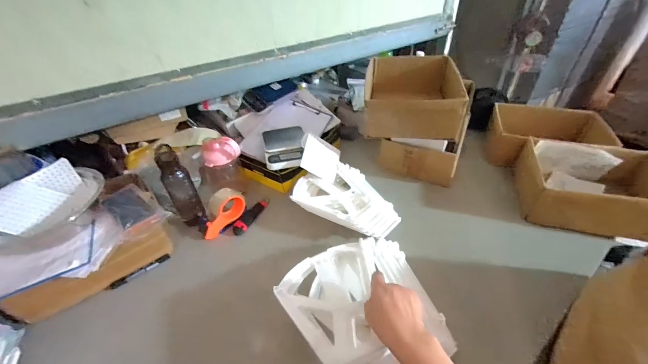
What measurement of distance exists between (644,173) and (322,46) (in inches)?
43.06

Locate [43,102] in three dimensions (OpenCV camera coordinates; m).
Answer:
(-0.680, -0.194, 0.667)

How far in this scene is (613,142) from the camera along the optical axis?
0.903 metres

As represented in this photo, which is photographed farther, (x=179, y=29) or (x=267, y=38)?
(x=267, y=38)

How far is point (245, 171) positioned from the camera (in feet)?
2.992

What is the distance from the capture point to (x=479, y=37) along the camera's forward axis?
6.034 ft

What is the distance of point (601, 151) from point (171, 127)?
1.393 meters

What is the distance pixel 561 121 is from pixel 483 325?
34.12 inches

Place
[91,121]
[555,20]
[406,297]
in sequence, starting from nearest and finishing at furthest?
[406,297] → [91,121] → [555,20]

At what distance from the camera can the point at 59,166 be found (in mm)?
700

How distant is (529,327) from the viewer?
52.0 cm

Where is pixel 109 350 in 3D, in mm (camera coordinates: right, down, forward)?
(-420, 330, 538)

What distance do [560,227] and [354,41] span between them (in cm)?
94.0

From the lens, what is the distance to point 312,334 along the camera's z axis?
456 mm

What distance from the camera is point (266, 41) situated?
97.3 centimetres

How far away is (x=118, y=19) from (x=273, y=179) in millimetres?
570

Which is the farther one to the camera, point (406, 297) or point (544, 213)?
point (544, 213)

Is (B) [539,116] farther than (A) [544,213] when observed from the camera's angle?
Yes

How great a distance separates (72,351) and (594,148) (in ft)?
4.613

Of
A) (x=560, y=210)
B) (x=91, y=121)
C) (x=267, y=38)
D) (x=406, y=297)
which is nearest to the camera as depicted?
(x=406, y=297)

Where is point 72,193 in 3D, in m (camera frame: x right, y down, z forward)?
(-0.627, 0.028, 0.685)

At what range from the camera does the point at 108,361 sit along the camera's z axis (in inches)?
20.29

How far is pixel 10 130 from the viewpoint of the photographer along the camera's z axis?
0.672 meters
